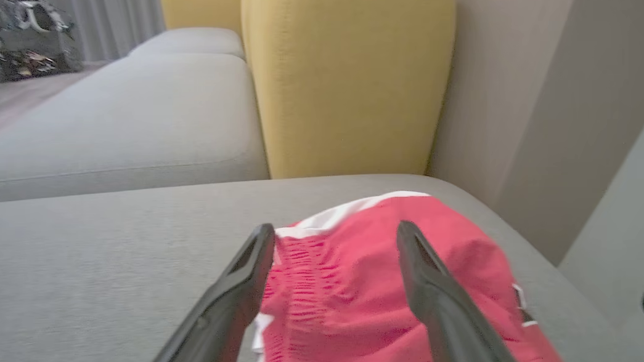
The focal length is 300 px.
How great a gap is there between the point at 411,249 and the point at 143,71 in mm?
1171

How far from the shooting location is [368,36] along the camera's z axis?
17.63 inches

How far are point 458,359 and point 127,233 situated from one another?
32.9cm

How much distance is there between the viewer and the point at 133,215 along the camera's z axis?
336mm

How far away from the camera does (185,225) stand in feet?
1.044

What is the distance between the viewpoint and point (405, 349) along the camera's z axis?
0.470ft

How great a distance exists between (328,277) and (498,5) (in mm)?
450

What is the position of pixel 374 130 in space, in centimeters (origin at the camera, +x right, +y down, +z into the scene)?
(8.8, -8.4, 51.8)

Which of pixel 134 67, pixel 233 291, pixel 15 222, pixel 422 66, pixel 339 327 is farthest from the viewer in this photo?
pixel 134 67

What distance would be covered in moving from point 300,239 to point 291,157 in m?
0.341

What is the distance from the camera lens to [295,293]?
0.158 m

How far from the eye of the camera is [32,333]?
0.203 meters

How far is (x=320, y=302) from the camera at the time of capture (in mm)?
154

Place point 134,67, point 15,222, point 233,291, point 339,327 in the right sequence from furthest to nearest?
point 134,67
point 15,222
point 339,327
point 233,291

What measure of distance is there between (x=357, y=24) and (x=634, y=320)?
67.1cm

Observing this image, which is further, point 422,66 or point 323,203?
point 422,66

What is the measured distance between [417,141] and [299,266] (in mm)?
436

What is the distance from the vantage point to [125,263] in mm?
265

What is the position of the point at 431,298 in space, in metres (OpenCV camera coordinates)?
(0.029, 0.031, 0.076)

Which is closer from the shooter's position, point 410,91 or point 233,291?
point 233,291

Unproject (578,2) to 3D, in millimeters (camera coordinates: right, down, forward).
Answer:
(286, -201, 334)

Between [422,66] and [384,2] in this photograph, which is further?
[422,66]

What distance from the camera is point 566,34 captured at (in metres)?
0.351
